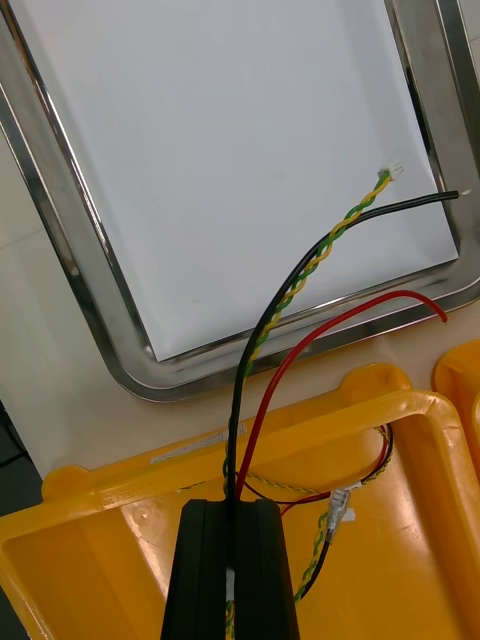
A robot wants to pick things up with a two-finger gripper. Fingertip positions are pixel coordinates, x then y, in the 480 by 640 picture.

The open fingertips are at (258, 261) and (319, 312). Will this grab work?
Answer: No

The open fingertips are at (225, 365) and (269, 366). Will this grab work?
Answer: Yes

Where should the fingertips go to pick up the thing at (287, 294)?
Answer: [[280, 262], [315, 290]]

